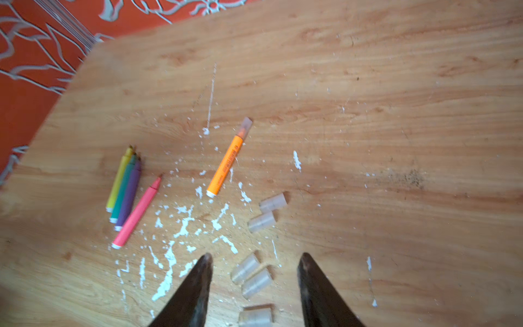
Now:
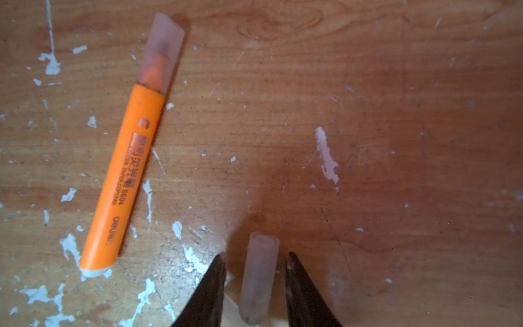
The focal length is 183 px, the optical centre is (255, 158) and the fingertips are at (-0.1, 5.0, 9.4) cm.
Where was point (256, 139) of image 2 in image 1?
[272, 154]
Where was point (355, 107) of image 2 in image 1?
[307, 144]
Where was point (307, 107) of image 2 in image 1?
[291, 144]
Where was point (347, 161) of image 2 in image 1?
[304, 162]
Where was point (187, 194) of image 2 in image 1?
[245, 172]
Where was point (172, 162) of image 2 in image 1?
[241, 161]
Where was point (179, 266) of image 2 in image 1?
[239, 198]
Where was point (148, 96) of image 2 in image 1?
[239, 139]
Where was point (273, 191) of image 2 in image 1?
[277, 171]
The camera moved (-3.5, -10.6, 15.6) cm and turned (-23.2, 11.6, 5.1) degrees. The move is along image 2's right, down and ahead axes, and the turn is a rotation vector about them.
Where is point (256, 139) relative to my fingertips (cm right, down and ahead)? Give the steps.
Match in image 1: (272, 154)
Lens distortion: small
Without the rotation = (272, 154) rotated by (23.2, -11.6, -5.1) degrees = (230, 75)
Parallax in y = 75 - 139 = -64 px
Pixels from centre = 75 - 158 = -83 px
Depth = (focal length * move down - pixels from centre * move ahead) / parallax = (183 * (-10.6) - (-83) * 15.6) / (-64) = (-1939.8 - (-1294.8)) / (-64) = -645 / (-64) = 10.1 cm
Right of the camera = (x - centre x) * depth / focal length = (256 - 255) * 10.1 / 183 = 0.1 cm
Down from the camera = (y - centre y) * depth / focal length = (139 - 158) * 10.1 / 183 = -1.0 cm
From the fingertips = (right, down, depth) - fingertips = (0.1, -1.0, 10.1) - (-0.1, 5.0, 9.4) = (0.2, -6.0, 0.7) cm
If I closed now, would that point be between the fingertips? no
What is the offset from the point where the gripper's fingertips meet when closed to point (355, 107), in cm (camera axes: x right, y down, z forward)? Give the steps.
Match in image 1: (307, 144)
Lens distortion: small
Without the rotation = (307, 144) rotated by (23.2, -11.6, -5.1) degrees = (267, 61)
Parallax in x = 267 - 355 = -88 px
Pixels from centre = 267 - 255 = 12 px
Depth = (focal length * move right - pixels from centre * move ahead) / parallax = (183 * (-3.5) - 12 * 15.6) / (-88) = (-640.5 - 187.2) / (-88) = -827.7 / (-88) = 9.4 cm
Right of the camera: about 5.2 cm
Down from the camera: about -2.4 cm
From the fingertips = (right, down, depth) - fingertips = (5.2, -2.4, 9.4) - (-0.1, 5.0, 9.4) = (5.3, -7.4, 0.0) cm
If I closed now, would that point be between the fingertips? no
